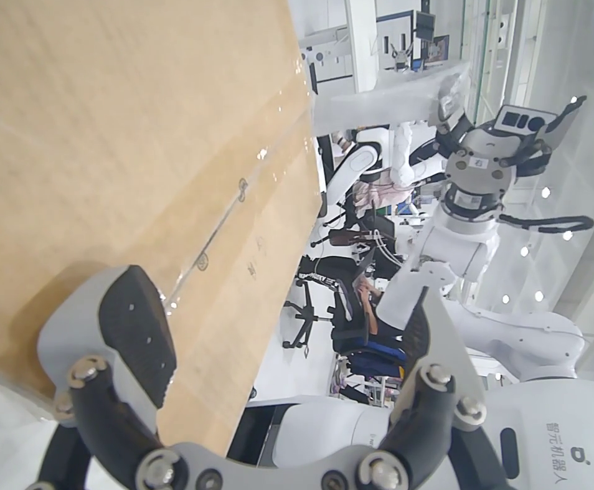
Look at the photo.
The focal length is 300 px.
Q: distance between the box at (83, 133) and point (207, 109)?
~75 millimeters
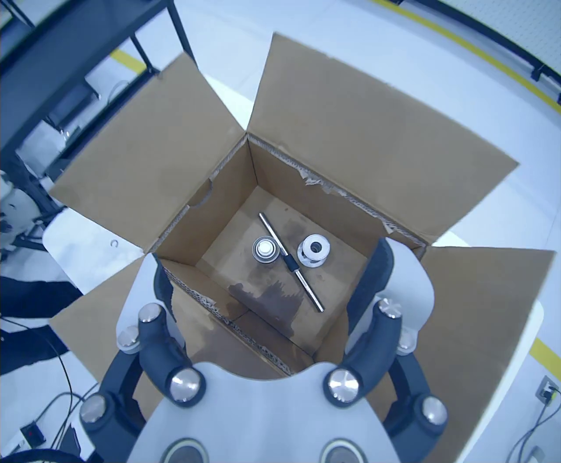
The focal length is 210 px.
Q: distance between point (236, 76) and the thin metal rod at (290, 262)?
~1454 millimeters
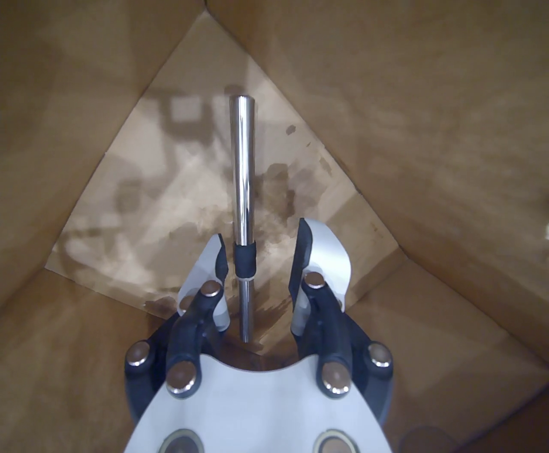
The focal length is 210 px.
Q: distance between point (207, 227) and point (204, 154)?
~58 millimeters
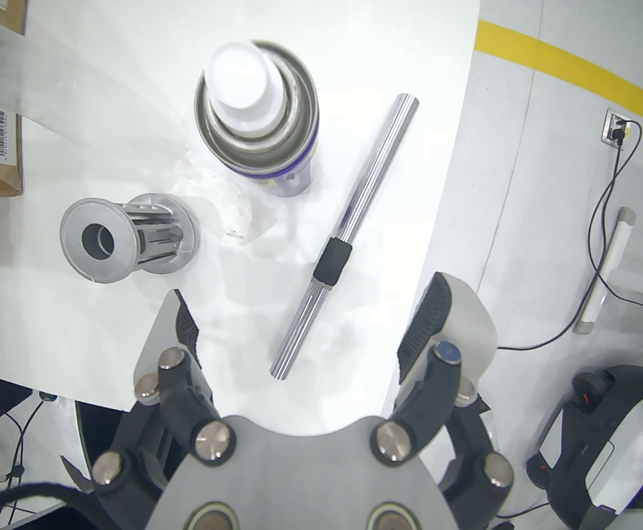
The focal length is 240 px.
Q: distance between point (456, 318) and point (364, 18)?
~205 millimeters
